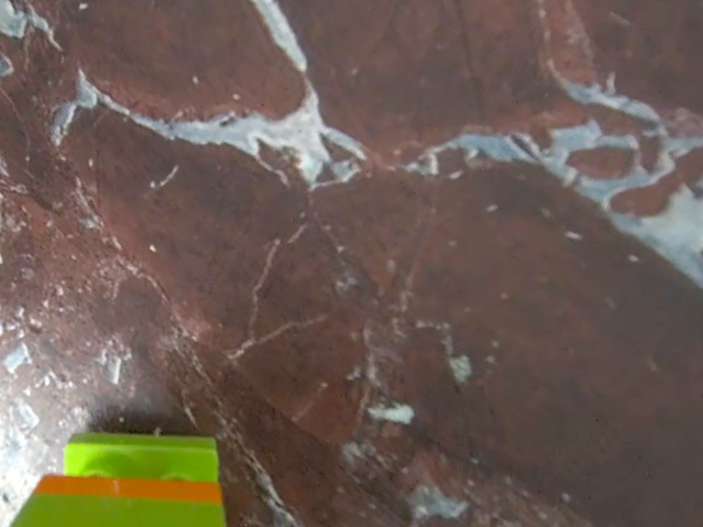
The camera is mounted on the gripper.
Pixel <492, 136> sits 0.15 metres from the camera.
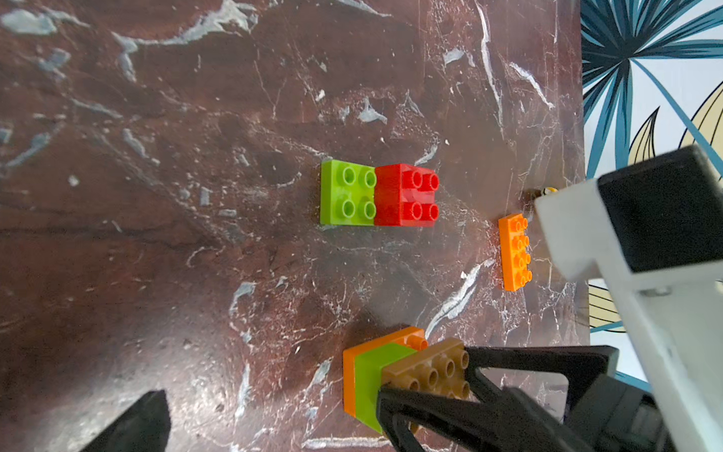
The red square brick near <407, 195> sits 0.19 metres from the camera.
